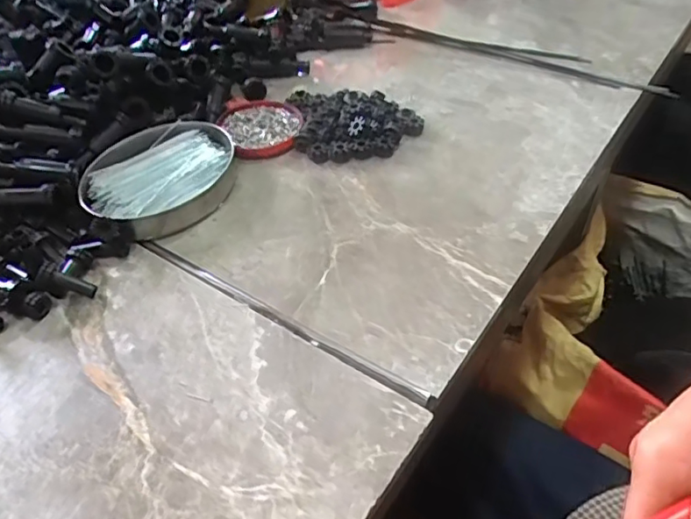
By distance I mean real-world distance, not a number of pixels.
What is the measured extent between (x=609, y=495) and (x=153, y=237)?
0.433 metres

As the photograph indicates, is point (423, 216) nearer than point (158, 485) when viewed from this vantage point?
No

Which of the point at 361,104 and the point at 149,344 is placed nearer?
the point at 149,344

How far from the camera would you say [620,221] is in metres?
0.820

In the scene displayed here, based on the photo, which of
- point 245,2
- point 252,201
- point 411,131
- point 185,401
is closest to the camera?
point 185,401

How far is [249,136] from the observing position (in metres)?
0.540

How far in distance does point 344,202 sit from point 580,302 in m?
0.324

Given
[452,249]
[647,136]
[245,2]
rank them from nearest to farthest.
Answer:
[452,249] → [245,2] → [647,136]

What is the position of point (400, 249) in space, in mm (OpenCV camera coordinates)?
(41, -8, 425)

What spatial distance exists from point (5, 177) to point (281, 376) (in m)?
0.278

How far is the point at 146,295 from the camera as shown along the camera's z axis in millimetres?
404

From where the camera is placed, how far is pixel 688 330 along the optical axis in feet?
1.737

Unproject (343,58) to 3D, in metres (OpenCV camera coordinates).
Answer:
(-0.002, -0.225, 0.635)

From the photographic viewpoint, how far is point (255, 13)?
26.82 inches

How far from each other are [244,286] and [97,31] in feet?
1.329

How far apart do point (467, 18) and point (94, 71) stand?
442mm

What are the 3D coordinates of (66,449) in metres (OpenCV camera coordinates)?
(-0.158, 0.107, 0.321)

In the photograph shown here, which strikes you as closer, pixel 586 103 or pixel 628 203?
pixel 586 103

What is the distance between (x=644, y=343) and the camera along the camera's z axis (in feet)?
1.768

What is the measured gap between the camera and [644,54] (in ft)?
1.982

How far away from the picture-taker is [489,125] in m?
0.536

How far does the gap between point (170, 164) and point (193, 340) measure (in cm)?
18.0

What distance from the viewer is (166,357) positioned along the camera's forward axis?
1.193ft
